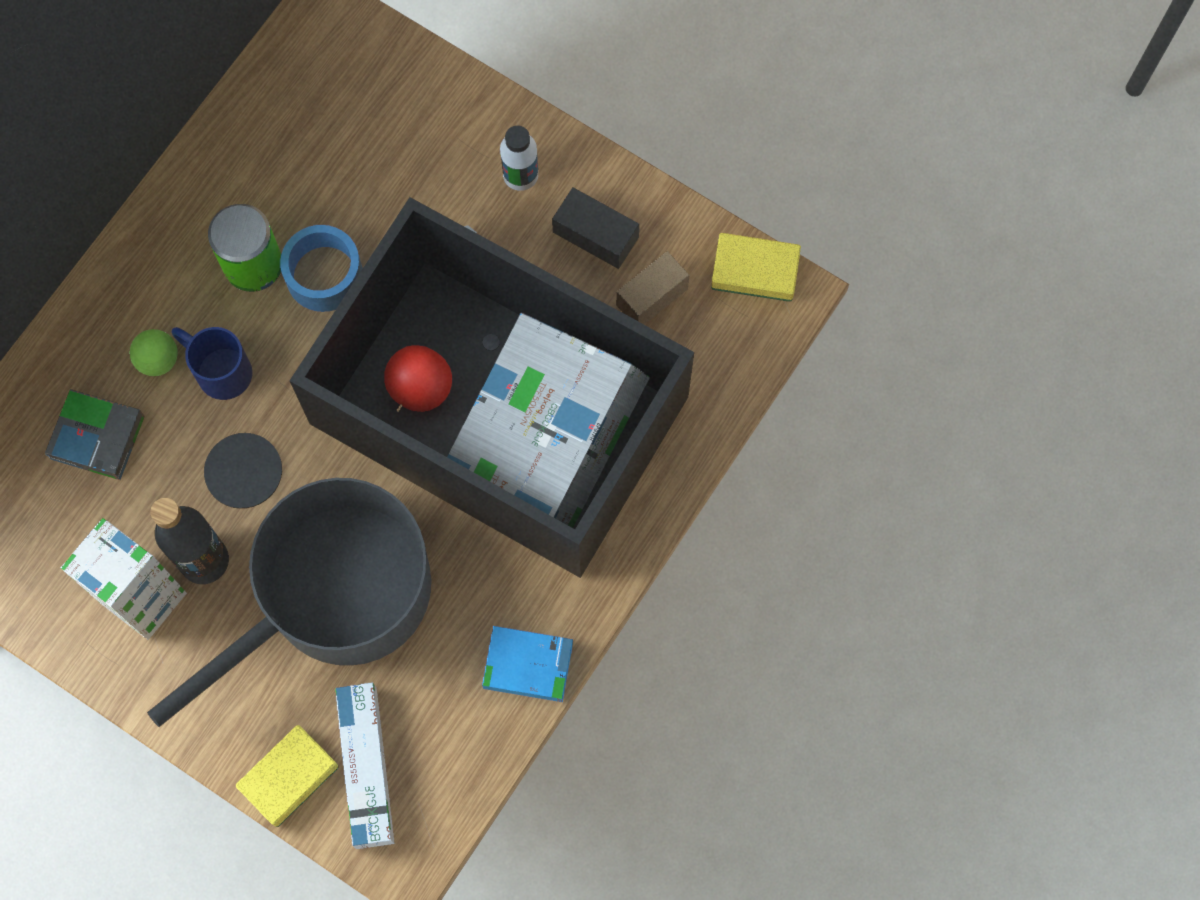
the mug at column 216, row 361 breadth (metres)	0.07
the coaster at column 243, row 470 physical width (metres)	0.09
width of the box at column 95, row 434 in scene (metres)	0.10
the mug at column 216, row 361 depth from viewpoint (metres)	2.52
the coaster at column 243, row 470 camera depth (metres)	2.48
